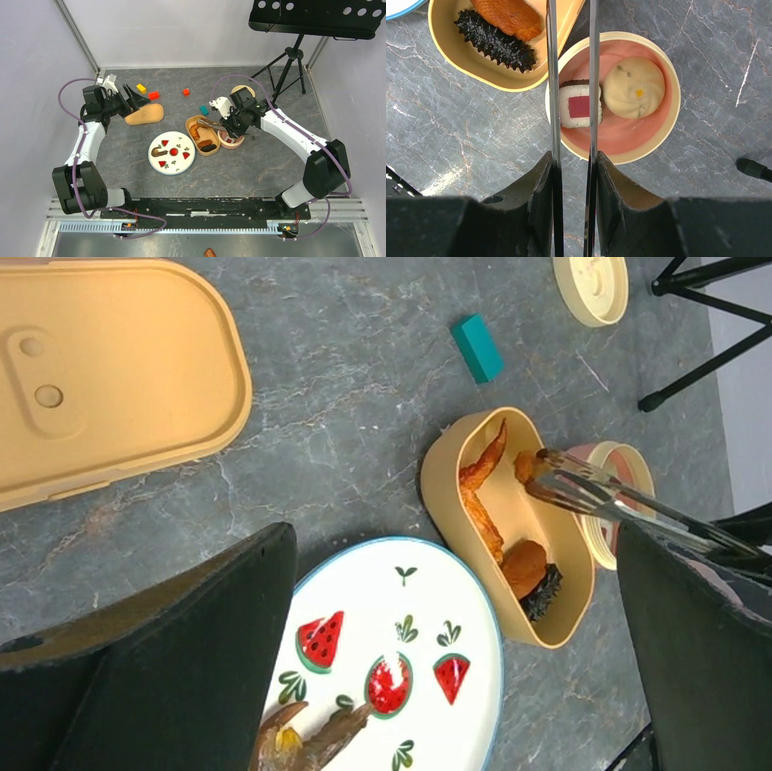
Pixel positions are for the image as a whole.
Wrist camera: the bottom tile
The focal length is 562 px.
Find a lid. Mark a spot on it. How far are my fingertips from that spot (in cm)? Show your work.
Where the fingertips would meet: at (454, 531), depth ≈ 14.9 cm
Lid: at (59, 383), depth ≈ 24.1 cm
Forward = object depth − fingertip depth = 24.1 − 14.9 = 9.2 cm
Right of the fingertips ≈ -17.3 cm
Down from the fingertips ≈ -5.3 cm
Total distance = √(forward² + right² + down²) = √(9.2² + (-17.3)² + (-5.3)²) = 20.3 cm
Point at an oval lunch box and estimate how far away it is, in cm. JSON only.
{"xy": [428, 474], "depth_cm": 38.7}
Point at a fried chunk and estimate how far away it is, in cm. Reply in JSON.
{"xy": [529, 464], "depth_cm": 42.5}
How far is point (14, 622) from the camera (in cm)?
23.1
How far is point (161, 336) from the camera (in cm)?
27.3
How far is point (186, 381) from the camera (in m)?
0.281
